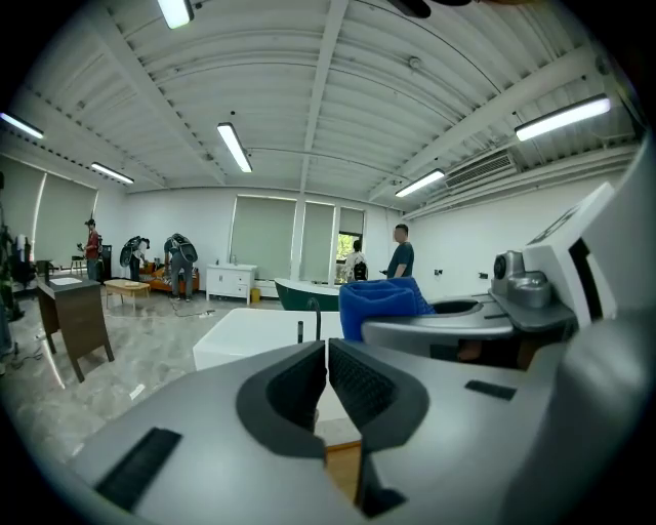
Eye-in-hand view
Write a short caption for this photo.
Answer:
A wide-angle view past a grey gripper into a large white room where several people are standing or bending over.
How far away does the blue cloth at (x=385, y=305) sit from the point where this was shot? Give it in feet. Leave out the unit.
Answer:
0.4
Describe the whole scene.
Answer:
A fisheye camera looks out over grey gripper jaws into a spacious room with a white ribbed ceiling and long strip lights. Several people are in the background, some of them bending over, near a white cabinet and windows with blinds. There is a dark desk on the left, and another grey machine part with a blue item by it on the right.
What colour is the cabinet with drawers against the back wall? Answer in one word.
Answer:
White
